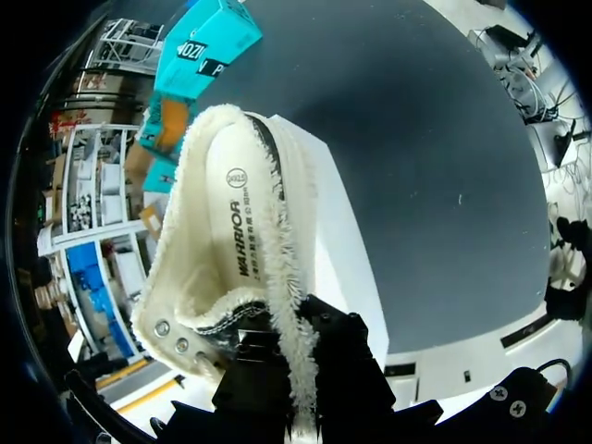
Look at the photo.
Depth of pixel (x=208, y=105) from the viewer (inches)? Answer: 16.4
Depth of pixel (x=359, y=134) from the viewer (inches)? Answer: 10.7
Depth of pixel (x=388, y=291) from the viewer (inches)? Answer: 11.3
